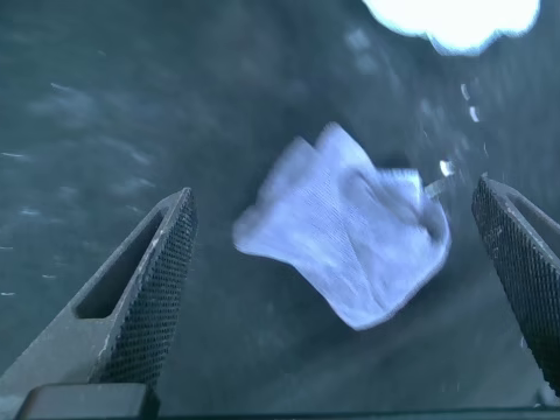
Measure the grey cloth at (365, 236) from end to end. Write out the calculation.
Actual size ≈ 12.0 cm
Endpoints: (271, 172), (428, 279)
Apparent size = √((428 − 271)² + (279 − 172)²) = 190 px
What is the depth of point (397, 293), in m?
0.240
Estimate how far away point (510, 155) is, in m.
0.295
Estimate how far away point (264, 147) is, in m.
0.235
